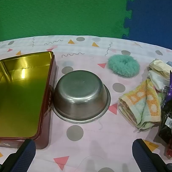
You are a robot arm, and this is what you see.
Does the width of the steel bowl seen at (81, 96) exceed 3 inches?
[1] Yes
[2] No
[1]
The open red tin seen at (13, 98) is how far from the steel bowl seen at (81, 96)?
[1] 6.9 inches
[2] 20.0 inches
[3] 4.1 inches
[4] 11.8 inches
[1]
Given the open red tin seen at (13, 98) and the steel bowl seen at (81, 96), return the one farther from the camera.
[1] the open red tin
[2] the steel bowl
[1]
